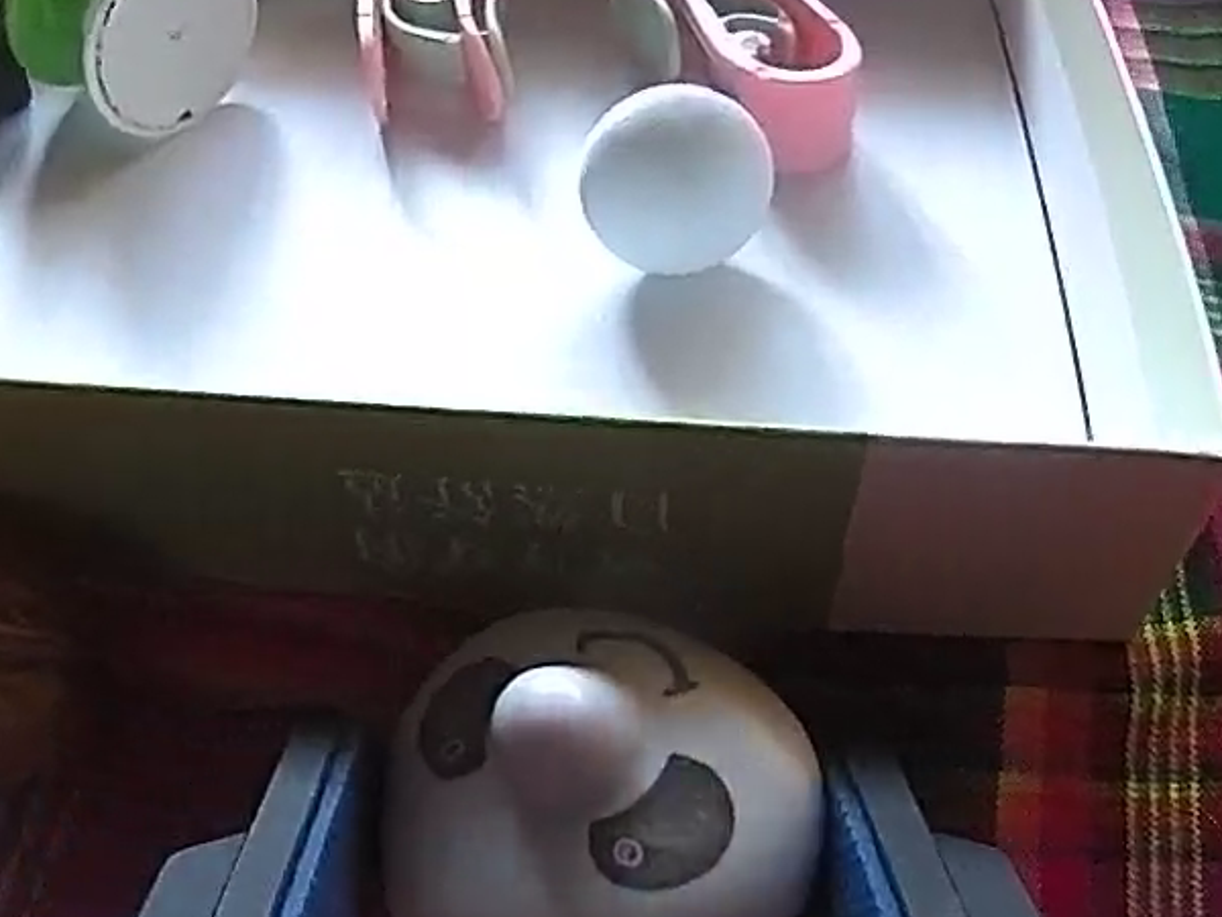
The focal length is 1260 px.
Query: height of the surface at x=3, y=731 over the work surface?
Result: 0.6 in
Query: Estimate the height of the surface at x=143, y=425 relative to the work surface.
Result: 1.2 in
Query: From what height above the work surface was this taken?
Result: 4.8 in
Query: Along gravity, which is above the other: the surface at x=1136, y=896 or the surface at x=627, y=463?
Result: the surface at x=627, y=463
